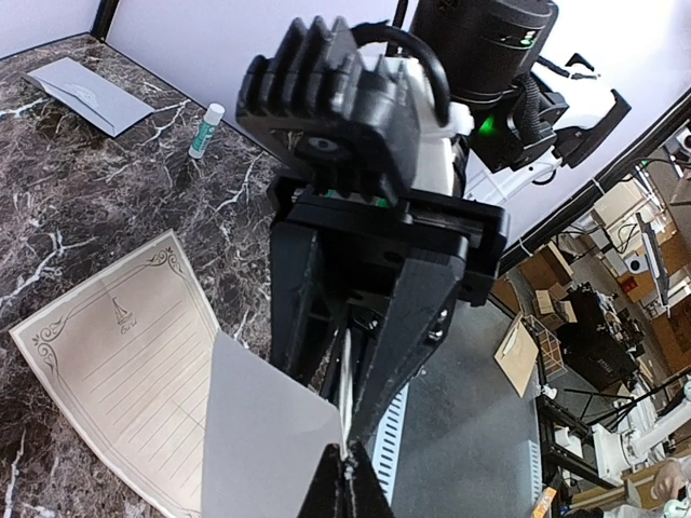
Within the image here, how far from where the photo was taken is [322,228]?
14.1 centimetres

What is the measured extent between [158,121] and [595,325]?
3.63 meters

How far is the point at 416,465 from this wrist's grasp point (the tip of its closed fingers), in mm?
400

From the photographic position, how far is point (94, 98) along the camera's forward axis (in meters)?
0.45

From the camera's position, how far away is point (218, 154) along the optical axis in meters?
0.56

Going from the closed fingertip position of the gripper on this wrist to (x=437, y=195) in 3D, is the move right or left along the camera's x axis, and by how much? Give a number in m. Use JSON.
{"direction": "right", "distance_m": 0.037}

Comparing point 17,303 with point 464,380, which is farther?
point 464,380

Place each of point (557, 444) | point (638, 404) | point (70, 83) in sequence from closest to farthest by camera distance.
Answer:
point (70, 83) → point (557, 444) → point (638, 404)

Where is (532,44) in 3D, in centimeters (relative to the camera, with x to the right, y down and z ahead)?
(8.8, -9.7, 13.0)

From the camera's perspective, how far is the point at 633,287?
4263 millimetres

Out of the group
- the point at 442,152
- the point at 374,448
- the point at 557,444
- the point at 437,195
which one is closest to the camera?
the point at 437,195

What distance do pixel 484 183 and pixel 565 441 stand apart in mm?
612

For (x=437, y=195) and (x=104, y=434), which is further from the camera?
(x=104, y=434)

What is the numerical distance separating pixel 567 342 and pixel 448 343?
10.285 ft

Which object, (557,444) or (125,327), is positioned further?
(557,444)

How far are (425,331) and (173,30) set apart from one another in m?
0.76

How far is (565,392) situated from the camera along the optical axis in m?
2.55

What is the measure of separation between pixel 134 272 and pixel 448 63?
0.955 feet

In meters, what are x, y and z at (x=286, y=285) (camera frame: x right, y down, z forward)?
(-0.018, 0.009, 0.136)

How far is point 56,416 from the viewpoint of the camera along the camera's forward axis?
23.1 centimetres

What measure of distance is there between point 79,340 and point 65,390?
4.2cm

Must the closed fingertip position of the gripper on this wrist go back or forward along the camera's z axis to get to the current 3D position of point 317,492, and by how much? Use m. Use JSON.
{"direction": "back", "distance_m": 0.025}

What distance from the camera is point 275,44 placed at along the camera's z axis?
1.896 feet

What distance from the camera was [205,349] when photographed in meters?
0.36

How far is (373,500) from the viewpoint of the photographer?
6.4 cm

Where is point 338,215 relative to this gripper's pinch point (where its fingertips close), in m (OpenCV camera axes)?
(-0.002, -0.072, 0.051)

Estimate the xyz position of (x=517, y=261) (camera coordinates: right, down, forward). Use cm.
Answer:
(38.3, 0.2, 72.1)
